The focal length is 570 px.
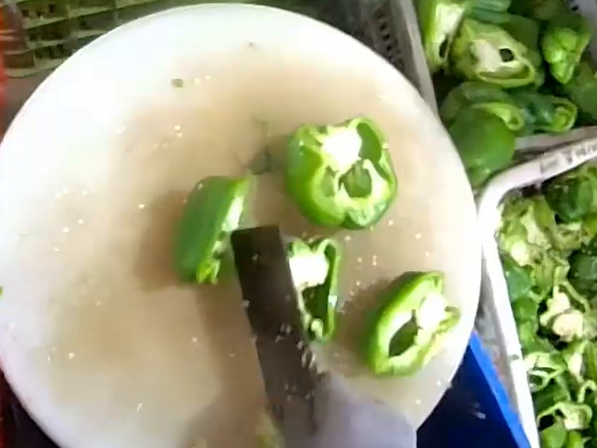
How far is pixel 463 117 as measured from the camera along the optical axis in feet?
1.970

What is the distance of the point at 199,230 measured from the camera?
17.38 inches

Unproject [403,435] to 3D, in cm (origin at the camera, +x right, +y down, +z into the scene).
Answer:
(7.8, 16.0, 40.3)

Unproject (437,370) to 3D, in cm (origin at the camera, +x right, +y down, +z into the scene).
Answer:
(13.6, 14.8, 54.3)

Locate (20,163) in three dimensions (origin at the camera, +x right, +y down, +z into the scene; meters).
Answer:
(-0.237, -0.045, 0.444)

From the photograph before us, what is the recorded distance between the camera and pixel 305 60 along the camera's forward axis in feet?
1.770

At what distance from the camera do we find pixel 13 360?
1.396ft

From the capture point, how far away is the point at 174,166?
48.9 cm

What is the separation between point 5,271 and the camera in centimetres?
43.1

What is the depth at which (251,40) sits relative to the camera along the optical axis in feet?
1.733

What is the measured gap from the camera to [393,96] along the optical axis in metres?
0.555

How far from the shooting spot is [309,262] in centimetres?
48.7
